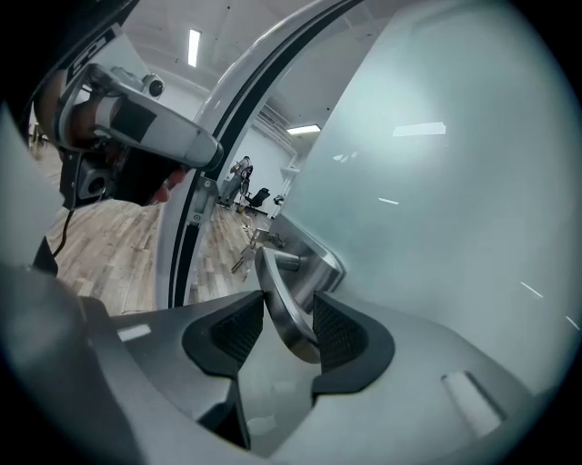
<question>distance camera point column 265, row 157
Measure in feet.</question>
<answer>11.7 feet</answer>
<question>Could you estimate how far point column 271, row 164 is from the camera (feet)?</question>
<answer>12.2 feet</answer>
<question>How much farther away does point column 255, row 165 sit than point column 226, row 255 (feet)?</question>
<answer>6.1 feet</answer>
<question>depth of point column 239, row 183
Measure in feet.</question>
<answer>9.6 feet</answer>
